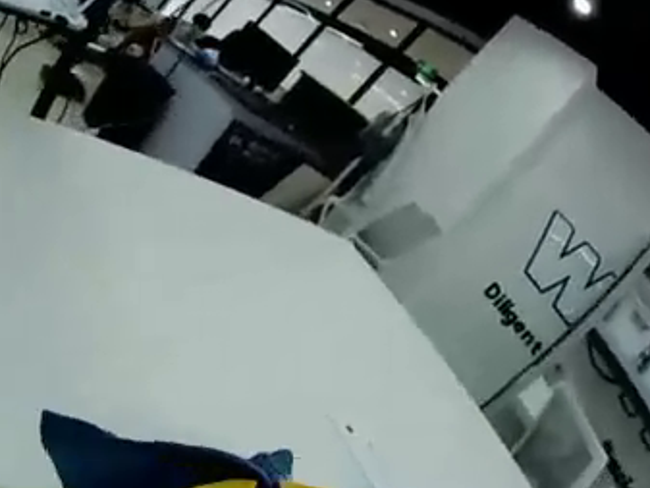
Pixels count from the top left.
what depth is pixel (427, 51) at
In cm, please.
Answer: 348 cm.
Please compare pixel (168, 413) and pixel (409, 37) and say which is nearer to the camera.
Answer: Pixel (168, 413).
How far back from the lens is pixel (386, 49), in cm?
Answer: 368 cm.
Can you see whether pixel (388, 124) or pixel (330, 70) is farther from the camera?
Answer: Pixel (330, 70).
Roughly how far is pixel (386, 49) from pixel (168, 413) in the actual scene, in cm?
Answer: 406 cm.
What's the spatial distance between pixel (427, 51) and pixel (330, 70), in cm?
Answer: 102 cm.
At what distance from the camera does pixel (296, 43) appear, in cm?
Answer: 426 cm.
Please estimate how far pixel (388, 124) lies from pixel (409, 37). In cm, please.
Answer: 166 cm.
